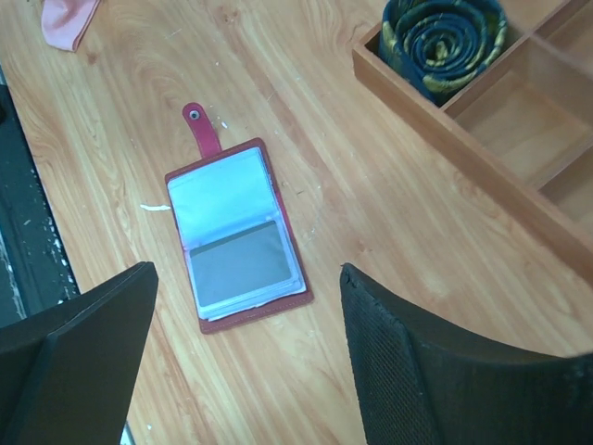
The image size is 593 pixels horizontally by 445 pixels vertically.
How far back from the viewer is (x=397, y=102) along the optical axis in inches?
13.29

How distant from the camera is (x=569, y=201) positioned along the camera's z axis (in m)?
0.32

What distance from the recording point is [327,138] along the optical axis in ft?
1.20

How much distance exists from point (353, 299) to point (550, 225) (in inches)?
8.56

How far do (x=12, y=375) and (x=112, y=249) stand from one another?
0.35 metres

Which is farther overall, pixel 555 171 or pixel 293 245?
pixel 293 245

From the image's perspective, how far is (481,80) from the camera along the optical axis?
0.30 meters

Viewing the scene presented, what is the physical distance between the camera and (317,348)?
331 mm

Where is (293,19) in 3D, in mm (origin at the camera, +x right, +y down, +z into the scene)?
(-4, -204, 397)

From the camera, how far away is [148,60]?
1.387ft

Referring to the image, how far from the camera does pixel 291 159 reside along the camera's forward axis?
1.207 ft

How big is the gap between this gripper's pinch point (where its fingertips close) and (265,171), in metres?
0.22

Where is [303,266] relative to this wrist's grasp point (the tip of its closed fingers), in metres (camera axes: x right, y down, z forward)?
(0.025, 0.019, 0.198)

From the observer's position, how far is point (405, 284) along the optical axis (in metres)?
0.33

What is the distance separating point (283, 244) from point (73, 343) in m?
0.26

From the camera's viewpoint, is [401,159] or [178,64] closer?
[401,159]

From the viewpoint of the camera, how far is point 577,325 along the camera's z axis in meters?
0.30

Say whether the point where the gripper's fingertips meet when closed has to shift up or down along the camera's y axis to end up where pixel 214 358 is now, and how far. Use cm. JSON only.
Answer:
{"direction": "down", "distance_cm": 10.1}

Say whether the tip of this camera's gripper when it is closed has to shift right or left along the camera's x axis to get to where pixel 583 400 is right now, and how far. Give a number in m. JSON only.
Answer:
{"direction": "right", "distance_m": 0.049}

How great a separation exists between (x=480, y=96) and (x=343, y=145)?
0.384ft

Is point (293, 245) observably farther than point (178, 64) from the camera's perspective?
No

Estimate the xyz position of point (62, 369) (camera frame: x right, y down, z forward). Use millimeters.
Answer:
(-48, 30, 77)

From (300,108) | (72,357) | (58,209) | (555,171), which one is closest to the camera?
(72,357)

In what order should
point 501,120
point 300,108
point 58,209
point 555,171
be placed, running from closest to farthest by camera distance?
point 555,171 → point 501,120 → point 300,108 → point 58,209

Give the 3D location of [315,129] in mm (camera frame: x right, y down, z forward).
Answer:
(17, -86, 369)

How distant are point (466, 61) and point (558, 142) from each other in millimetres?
97

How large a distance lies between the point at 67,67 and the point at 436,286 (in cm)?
46.3
